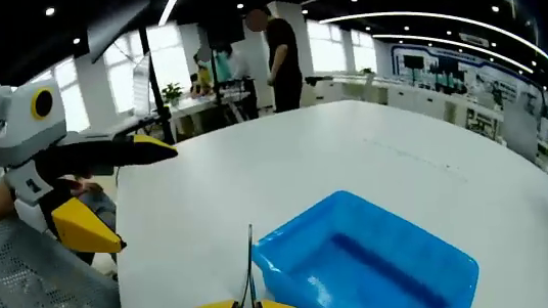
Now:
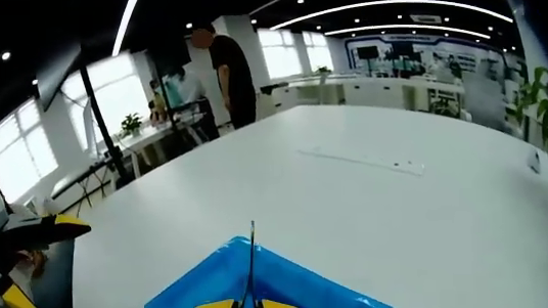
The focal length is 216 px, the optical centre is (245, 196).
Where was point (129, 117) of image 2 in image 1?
[170, 85]
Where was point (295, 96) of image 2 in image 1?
[340, 91]
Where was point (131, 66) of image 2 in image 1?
[176, 37]
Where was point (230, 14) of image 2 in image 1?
[283, 1]
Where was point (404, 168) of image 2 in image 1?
[450, 171]
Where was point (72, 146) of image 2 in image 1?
[106, 108]
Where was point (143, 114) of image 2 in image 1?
[185, 85]
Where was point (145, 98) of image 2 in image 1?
[187, 71]
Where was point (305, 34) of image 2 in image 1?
[353, 32]
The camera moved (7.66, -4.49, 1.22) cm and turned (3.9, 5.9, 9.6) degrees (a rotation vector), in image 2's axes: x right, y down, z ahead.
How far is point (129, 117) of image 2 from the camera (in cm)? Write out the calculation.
Match in image 1: (170, 85)
Lens distortion: too large to triangulate
Depth ≈ 255.7 cm
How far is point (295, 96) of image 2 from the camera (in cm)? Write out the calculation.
Match in image 1: (340, 91)
Lens distortion: too large to triangulate
Depth ≈ 266.0 cm
